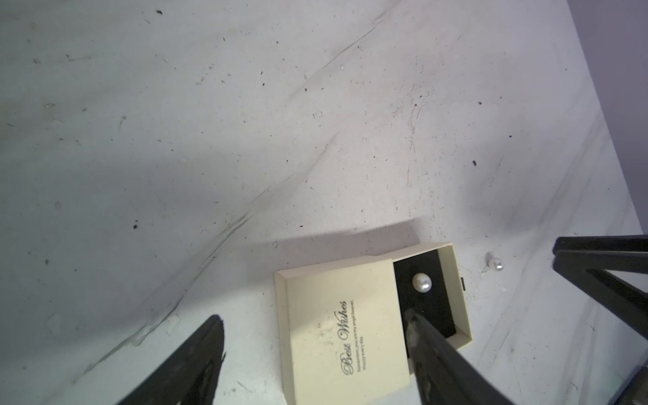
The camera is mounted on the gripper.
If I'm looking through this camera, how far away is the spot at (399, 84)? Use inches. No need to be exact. Roughly 9 inches.
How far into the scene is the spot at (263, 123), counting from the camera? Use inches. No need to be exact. Roughly 7 inches.
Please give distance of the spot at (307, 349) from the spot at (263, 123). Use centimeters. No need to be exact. Roughly 15 centimeters.
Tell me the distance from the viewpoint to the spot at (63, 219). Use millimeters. Roughly 131 millimeters.
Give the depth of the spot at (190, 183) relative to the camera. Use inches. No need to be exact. Roughly 6 inches.
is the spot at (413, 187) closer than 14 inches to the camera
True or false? True.
